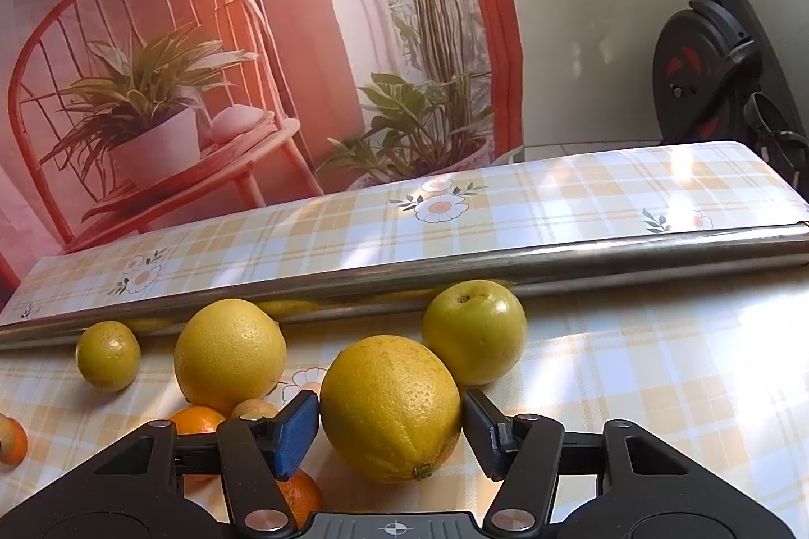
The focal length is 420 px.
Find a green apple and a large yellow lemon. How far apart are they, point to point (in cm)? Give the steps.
Green apple: at (475, 331), depth ≈ 16.8 cm
Large yellow lemon: at (389, 407), depth ≈ 12.4 cm
Difference across the image ≈ 4.0 cm
Depth difference = 16.8 − 12.4 = 4.4 cm
Distance = √(difference across the image² + depth difference²) = √(4.0² + 4.4²) = 5.9 cm
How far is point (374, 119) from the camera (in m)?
0.682
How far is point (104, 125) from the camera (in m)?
0.445
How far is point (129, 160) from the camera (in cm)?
49.6
